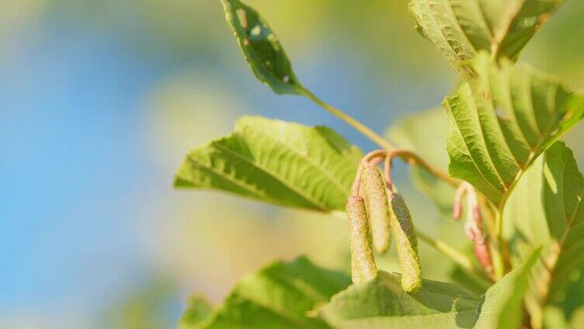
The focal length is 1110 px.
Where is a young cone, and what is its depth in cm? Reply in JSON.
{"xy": [405, 244], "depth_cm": 28.0}
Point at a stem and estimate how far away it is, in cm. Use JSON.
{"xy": [380, 139], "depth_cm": 34.4}
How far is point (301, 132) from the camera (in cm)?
35.8
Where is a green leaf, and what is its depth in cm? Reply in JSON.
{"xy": [276, 164], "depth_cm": 36.6}
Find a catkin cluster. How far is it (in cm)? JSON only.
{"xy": [380, 227], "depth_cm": 28.0}
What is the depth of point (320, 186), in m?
0.369
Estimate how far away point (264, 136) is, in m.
0.360
